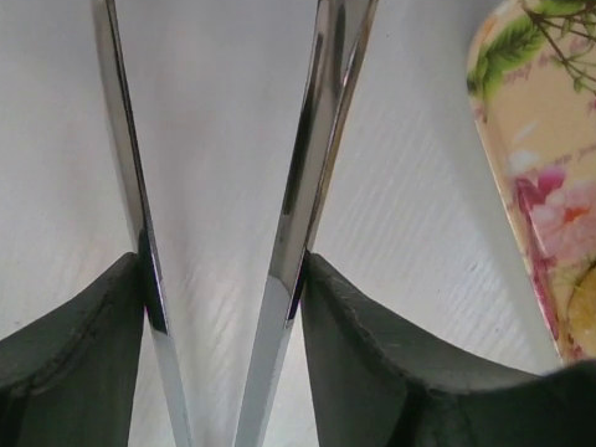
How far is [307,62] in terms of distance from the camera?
16.9cm

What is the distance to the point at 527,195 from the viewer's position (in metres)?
0.20

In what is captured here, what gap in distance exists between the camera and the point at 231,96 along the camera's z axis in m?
0.17

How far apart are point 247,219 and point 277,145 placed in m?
0.03

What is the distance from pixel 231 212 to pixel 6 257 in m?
0.09

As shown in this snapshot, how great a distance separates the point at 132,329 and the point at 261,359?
4.53 inches

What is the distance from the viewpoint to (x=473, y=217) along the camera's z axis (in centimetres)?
20.1

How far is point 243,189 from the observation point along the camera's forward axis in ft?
0.61

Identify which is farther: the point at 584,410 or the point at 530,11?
the point at 530,11

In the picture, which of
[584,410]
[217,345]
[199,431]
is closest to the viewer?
[584,410]

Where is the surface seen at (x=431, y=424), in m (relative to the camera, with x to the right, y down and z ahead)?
(0.012, 0.019, 0.053)

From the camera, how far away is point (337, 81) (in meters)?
0.17

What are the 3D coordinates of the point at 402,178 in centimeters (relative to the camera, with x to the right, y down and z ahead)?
(3.5, -1.6, 19.1)

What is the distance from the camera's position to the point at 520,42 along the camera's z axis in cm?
17.1

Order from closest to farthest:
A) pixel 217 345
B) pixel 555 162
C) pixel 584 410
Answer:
pixel 584 410, pixel 555 162, pixel 217 345

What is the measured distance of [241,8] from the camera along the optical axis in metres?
0.16

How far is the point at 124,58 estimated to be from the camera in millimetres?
162

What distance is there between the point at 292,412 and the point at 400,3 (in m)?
0.17

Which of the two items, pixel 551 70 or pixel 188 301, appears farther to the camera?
pixel 188 301

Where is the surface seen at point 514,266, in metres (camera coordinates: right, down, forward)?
(0.080, 0.016, 0.213)

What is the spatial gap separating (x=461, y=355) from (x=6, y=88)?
15.5 cm

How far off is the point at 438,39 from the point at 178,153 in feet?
0.30

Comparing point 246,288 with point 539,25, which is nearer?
point 539,25
